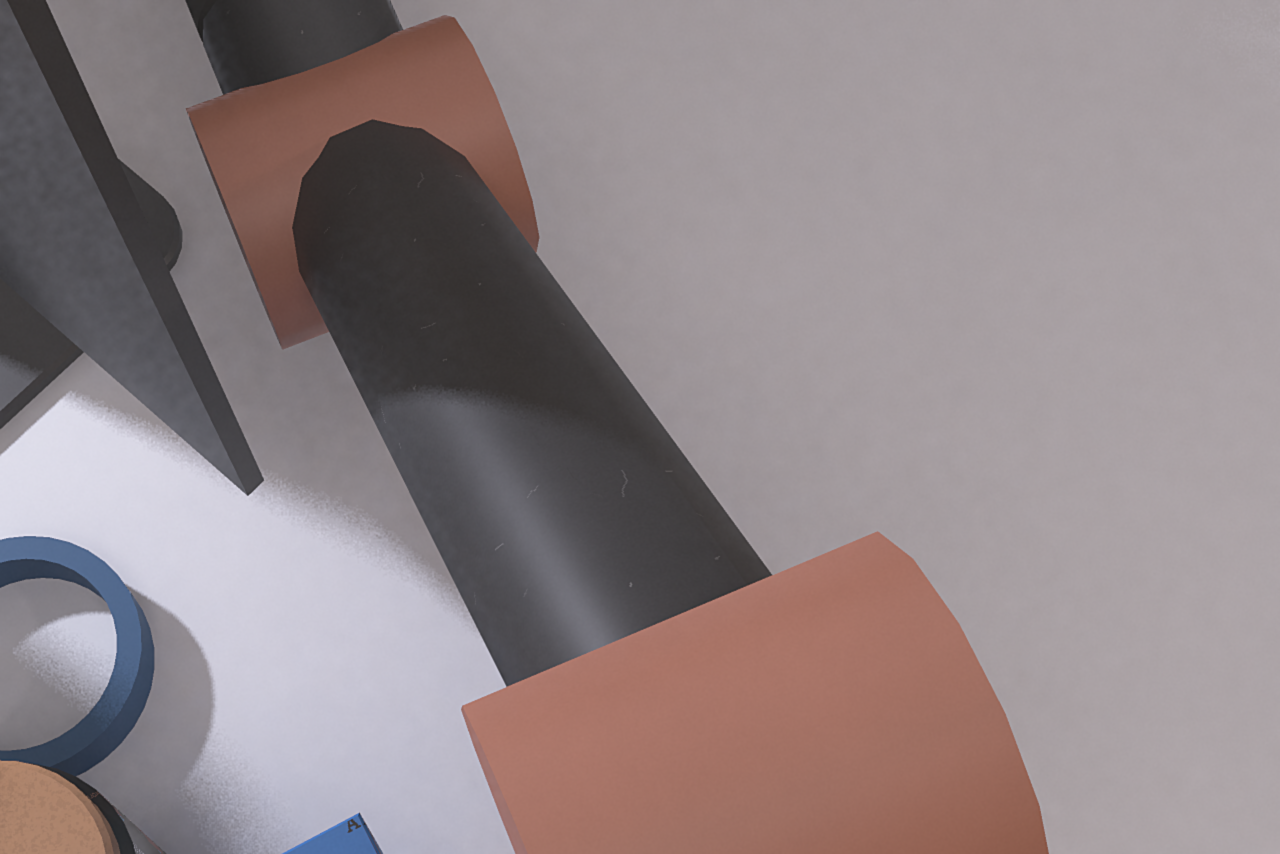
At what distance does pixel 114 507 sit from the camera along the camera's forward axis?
82.9 centimetres

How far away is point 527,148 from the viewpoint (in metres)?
0.895

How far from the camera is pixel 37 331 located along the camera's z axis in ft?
2.783

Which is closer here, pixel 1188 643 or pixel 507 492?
pixel 507 492

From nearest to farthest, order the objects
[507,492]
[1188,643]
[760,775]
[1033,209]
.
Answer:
1. [760,775]
2. [507,492]
3. [1188,643]
4. [1033,209]

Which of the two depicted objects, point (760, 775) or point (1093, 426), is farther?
point (1093, 426)

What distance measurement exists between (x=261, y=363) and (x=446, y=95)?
0.249 metres

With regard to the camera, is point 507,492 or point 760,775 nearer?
point 760,775

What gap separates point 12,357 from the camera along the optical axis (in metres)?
0.844

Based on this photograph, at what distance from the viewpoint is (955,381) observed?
85.3 cm

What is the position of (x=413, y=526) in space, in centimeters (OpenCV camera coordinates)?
(-9.2, 4.0, 82.7)

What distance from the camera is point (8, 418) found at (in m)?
0.839

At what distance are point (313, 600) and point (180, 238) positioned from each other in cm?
17.2

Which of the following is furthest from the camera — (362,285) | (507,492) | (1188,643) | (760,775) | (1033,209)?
(1033,209)

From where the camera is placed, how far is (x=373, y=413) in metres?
0.555

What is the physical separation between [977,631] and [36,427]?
39.3cm

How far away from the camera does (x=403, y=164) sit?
1.988 ft

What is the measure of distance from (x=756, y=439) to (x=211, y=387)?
0.280 metres

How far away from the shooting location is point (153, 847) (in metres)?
0.695

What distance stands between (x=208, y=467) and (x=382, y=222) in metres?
0.287

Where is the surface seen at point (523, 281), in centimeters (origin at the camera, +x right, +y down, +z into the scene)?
(-3.1, -3.9, 54.5)

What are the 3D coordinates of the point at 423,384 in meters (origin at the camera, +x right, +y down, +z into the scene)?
(-0.055, -0.011, 0.517)

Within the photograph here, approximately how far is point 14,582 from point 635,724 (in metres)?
0.505
